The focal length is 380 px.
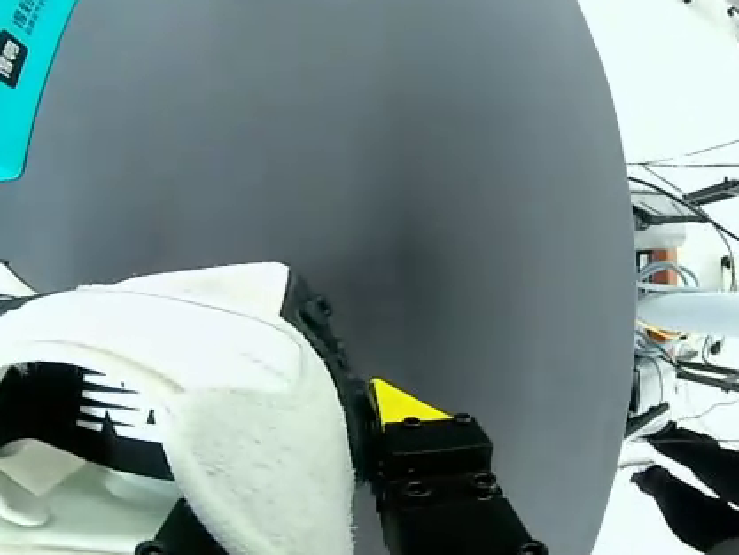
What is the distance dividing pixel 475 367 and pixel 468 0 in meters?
0.384

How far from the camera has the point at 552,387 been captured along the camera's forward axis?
323 millimetres

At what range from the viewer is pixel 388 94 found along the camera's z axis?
31.4 centimetres

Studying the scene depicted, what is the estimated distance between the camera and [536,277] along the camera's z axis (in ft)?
1.056

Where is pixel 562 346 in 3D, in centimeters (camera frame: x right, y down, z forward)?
(18.6, 7.0, 32.3)

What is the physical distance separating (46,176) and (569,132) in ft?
1.860

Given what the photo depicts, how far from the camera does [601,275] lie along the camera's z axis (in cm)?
32.7

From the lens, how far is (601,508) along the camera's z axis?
1.079ft

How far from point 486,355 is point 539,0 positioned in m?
0.414

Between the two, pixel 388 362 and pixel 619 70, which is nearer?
pixel 388 362

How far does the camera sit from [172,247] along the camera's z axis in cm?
29.9

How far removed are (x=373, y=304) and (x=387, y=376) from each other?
6.4cm

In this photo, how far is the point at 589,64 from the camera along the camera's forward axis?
1.085 feet

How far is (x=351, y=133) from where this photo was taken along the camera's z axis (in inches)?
12.26

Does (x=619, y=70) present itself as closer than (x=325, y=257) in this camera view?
No

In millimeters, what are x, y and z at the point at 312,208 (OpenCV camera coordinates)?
(-47, -58, 308)

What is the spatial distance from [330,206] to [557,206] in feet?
0.706

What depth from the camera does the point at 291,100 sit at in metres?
0.308

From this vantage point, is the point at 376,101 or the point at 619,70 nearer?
the point at 376,101

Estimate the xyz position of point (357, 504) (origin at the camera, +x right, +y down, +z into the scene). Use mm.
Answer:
(-8, 212, 303)

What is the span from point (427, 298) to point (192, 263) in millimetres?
205
